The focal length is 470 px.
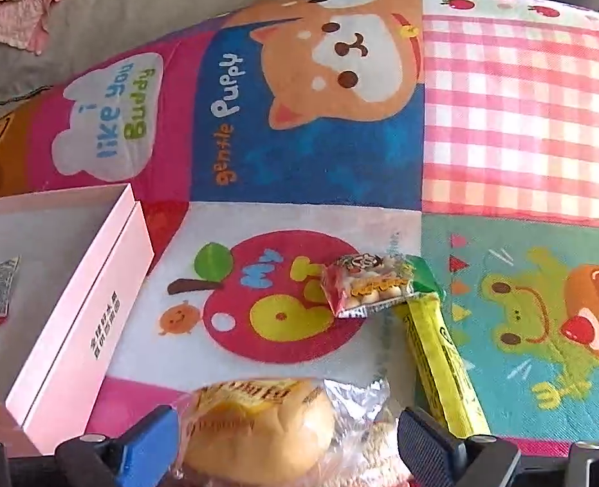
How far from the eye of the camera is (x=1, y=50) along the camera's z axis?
106.2cm

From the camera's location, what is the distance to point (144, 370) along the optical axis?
27.8 centimetres

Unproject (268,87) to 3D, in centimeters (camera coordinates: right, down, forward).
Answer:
(-2.6, -13.6, 40.4)

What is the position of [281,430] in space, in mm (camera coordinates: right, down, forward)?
(-7, 75, 183)

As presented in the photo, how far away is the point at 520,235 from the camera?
13.86 inches

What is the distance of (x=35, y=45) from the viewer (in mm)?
1049

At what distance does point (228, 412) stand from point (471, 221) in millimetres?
261

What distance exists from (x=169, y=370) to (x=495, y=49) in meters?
0.36

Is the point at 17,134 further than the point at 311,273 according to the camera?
Yes

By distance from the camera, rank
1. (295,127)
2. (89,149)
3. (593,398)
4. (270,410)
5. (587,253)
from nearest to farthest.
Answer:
(270,410) < (593,398) < (587,253) < (295,127) < (89,149)

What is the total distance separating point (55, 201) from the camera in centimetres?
33.9

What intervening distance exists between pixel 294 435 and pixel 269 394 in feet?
0.07

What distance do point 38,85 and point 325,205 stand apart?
1087 millimetres

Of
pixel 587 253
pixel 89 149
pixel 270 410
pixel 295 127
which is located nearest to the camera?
pixel 270 410

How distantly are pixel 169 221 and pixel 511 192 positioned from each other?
291mm

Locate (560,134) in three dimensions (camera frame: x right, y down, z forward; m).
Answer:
(0.218, -0.097, 0.355)

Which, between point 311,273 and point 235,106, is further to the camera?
point 235,106

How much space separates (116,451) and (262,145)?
0.34 metres

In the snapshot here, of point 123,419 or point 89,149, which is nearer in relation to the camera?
point 123,419

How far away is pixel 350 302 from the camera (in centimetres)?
28.9

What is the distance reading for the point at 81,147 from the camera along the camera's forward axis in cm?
44.3

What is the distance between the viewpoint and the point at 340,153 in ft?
1.29

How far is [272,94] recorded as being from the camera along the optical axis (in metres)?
0.40
